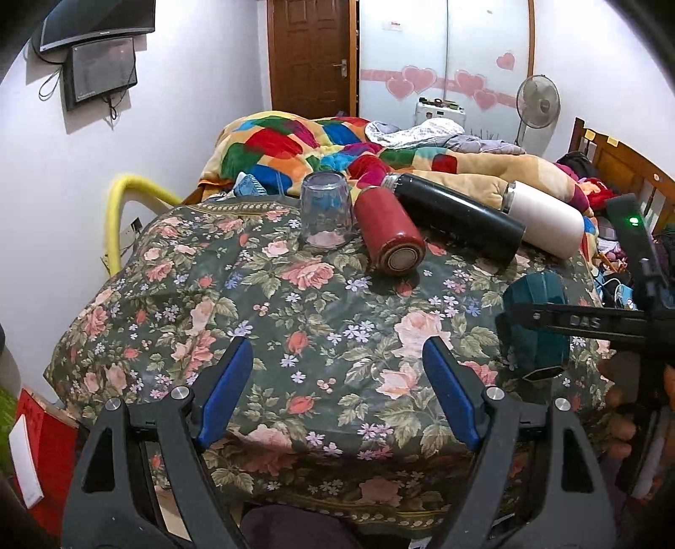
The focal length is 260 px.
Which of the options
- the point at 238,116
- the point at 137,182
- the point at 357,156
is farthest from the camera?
the point at 238,116

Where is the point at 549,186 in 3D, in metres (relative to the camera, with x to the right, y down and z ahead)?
(0.606, -0.247, 0.530)

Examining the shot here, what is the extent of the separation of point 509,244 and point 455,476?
0.283 m

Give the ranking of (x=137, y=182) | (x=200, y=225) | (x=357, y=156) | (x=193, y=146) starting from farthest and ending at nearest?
(x=193, y=146)
(x=137, y=182)
(x=357, y=156)
(x=200, y=225)

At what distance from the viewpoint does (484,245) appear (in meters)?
0.284

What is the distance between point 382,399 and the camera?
7.48 inches

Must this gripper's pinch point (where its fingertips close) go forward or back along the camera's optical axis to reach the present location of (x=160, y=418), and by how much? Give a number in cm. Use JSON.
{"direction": "back", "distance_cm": 7.5}

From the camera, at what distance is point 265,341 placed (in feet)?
0.768

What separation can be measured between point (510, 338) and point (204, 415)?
269 millimetres

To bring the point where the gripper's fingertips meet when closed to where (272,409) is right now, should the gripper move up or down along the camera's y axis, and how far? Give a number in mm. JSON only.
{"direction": "down", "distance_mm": 77}

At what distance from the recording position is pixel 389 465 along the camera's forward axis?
169mm

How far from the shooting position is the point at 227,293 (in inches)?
10.82

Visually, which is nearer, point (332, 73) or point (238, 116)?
point (238, 116)

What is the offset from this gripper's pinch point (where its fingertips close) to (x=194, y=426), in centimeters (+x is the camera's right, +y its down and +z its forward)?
(-4.4, 1.2, -7.1)

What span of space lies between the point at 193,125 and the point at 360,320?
1777mm

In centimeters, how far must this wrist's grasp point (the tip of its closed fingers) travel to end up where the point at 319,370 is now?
9.7

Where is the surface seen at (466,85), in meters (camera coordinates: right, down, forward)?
(1.030, -1.496, 1.489)

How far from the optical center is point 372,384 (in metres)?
0.200

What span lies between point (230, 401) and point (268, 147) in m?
0.722

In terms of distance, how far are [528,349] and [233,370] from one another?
0.725 feet

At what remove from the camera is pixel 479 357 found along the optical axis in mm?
209

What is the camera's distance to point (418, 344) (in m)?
0.225

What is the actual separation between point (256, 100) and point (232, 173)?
2.144m

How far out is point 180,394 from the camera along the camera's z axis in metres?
0.068

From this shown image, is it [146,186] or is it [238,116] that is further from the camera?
[238,116]

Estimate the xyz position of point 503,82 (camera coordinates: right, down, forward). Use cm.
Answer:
(136.1, -156.6, 136.9)

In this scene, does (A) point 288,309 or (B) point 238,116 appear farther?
(B) point 238,116
